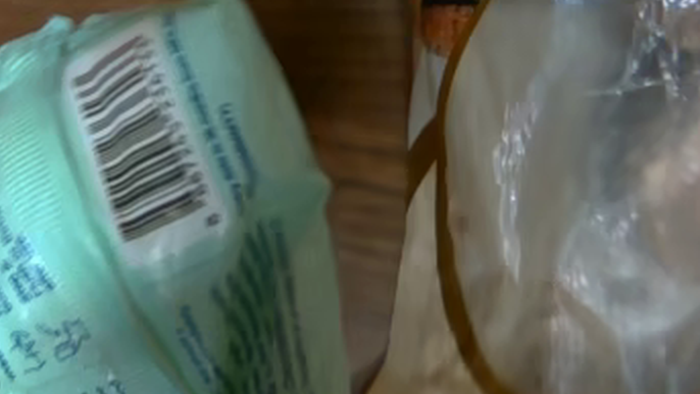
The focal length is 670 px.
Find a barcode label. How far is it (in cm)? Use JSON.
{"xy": [154, 172], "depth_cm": 9.4}
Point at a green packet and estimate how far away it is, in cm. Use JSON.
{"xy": [90, 229], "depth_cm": 9.6}
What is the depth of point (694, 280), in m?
0.133
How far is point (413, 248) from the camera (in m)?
0.173
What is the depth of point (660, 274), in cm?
13.5
